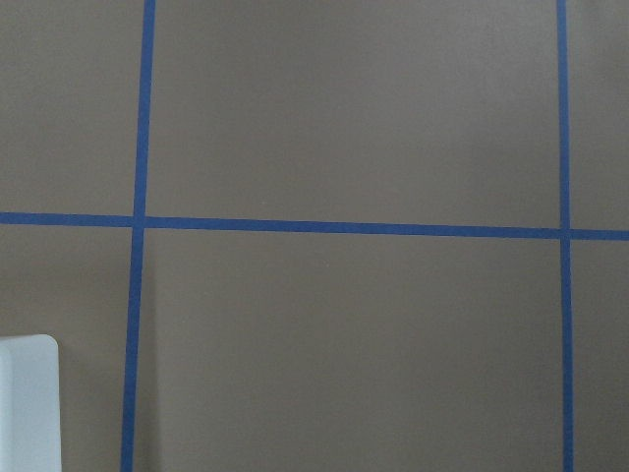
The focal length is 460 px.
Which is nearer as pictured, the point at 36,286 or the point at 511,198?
the point at 36,286

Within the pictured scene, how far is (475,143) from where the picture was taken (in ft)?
1.419

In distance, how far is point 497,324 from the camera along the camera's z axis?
42.2 centimetres

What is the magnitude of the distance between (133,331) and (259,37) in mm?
283

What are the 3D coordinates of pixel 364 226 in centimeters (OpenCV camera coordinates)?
(4.5, -1.1, 41.5)

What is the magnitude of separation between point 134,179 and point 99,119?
60 millimetres

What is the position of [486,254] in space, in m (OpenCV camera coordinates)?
(0.160, 0.014, 0.426)

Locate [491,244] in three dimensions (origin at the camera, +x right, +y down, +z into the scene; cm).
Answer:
(16.5, 0.5, 42.7)

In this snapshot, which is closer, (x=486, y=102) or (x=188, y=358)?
(x=188, y=358)

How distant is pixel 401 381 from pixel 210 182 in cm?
24.4

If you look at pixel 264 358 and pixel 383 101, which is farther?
pixel 383 101

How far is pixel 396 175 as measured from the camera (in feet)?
1.383

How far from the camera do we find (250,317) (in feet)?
1.305

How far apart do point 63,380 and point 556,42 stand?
548 mm

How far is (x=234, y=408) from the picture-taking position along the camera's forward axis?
39.1 cm

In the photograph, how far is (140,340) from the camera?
15.20 inches

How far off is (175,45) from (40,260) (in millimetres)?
218

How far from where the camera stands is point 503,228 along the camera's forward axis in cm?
43.0

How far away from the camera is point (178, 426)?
385 mm

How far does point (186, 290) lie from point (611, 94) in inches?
17.74

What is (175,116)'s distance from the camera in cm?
40.2
